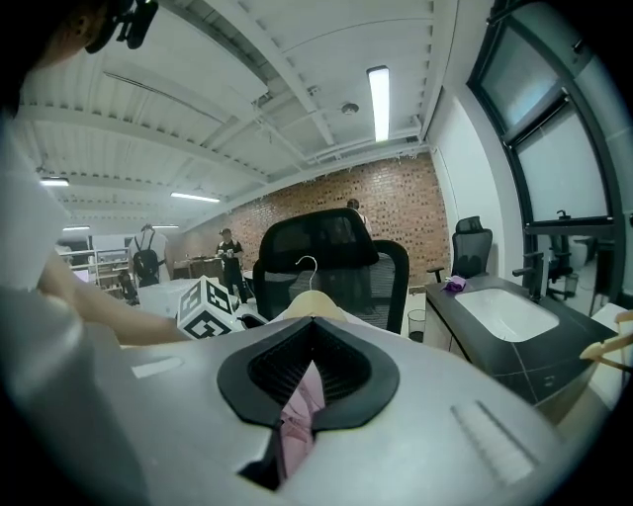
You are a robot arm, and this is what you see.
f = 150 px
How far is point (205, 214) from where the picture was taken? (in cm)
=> 444 centimeters
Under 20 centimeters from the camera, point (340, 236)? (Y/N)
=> N
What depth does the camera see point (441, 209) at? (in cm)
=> 204 centimeters
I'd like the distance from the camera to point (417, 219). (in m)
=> 2.23 meters
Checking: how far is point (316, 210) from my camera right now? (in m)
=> 2.93 meters
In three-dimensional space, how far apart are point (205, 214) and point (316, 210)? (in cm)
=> 416 centimeters
